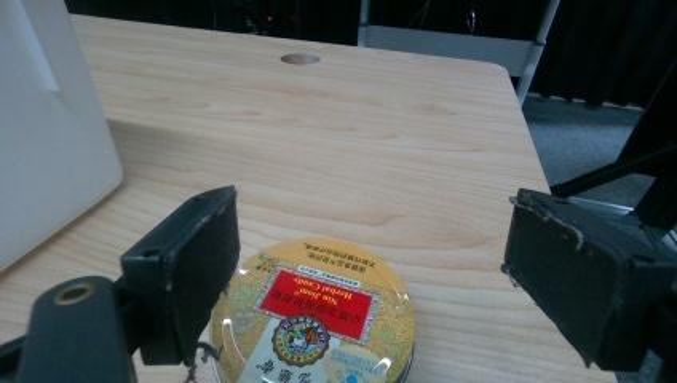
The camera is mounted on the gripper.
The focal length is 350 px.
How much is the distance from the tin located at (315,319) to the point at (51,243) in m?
0.145

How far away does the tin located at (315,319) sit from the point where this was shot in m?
0.117

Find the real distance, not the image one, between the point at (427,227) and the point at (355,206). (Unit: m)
0.042

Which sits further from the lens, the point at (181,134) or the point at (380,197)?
point at (181,134)

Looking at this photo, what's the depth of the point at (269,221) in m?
0.191

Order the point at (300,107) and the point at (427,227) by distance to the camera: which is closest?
point at (427,227)

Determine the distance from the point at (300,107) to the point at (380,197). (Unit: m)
0.140

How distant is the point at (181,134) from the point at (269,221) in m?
0.124

